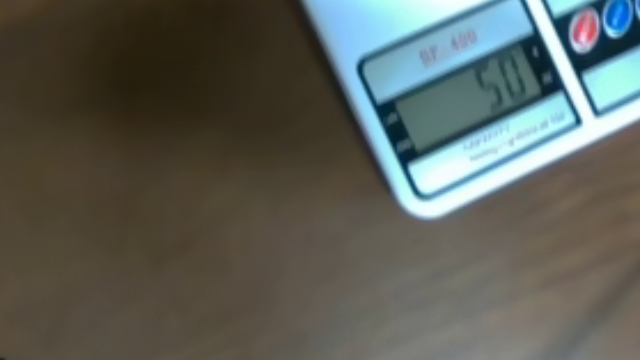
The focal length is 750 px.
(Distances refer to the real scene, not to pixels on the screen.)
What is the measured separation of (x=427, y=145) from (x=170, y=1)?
0.114 metres

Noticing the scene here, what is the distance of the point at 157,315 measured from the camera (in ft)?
0.901

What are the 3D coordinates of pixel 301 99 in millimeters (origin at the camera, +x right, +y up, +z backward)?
(-6, 31, -284)

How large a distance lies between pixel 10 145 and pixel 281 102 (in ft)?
0.326

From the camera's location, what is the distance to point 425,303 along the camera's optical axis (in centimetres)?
27.3

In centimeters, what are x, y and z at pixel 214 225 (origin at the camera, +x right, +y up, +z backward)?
(-3.7, -1.6, -27.8)

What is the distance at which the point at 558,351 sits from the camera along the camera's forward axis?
10.59 inches

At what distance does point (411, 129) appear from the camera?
26.3 cm

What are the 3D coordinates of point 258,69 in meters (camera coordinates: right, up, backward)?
(-0.023, 0.042, -0.286)

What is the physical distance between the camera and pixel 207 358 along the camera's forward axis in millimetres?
272

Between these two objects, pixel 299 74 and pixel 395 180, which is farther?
pixel 299 74

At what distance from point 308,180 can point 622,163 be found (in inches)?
4.76

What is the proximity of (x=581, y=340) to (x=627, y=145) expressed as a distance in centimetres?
7.7

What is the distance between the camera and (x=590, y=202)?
0.906 feet

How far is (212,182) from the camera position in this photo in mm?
280

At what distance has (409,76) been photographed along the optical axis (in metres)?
0.263

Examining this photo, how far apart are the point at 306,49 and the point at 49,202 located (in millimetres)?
109

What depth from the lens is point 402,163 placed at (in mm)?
262

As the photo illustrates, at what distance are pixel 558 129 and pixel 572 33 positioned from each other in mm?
36
